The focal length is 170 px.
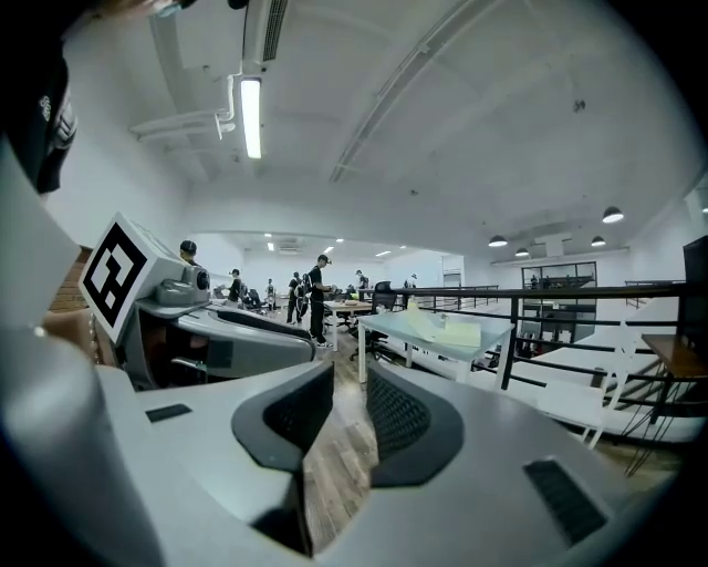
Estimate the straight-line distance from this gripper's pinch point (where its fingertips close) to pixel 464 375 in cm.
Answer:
93.9

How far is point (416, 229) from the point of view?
428.9 cm

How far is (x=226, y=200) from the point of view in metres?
2.671

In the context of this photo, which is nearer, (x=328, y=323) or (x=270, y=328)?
(x=270, y=328)

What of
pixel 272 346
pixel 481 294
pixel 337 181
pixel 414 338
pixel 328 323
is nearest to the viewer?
pixel 272 346

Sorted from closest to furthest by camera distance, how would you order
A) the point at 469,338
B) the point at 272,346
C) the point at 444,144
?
the point at 272,346 < the point at 469,338 < the point at 444,144

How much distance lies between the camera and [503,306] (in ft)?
19.647

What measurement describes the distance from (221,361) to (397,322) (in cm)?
147.9

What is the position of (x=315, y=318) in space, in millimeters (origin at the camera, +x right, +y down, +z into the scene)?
(-731, 724, 3002)

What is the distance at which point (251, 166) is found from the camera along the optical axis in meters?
2.447

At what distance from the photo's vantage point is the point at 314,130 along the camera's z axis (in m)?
2.110

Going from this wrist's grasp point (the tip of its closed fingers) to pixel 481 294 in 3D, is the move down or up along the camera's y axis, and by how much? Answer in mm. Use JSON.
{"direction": "down", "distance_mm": 87}

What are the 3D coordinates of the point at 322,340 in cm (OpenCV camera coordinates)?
(-61.3, 114.6, 298.4)

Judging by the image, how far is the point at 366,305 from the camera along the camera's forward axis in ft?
9.891

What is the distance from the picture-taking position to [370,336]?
2346mm

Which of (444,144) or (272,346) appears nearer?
(272,346)

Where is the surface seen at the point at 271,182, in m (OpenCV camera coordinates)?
(-1.741, -2.025, 2.974)

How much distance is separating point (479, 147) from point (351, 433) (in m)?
4.480

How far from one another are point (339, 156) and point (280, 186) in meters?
1.361

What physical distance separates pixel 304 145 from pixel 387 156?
159.8cm

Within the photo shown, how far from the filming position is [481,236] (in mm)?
5297

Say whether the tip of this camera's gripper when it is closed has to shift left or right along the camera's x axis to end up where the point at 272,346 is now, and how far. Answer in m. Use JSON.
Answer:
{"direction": "left", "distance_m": 0.050}

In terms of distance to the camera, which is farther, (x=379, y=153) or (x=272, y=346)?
(x=379, y=153)

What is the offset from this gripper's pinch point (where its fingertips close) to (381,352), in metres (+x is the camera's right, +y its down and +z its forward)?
(0.408, 1.083, 2.333)

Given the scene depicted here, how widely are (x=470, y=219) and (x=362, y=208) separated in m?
3.847

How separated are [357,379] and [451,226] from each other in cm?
504.6

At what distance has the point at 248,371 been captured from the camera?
93 millimetres
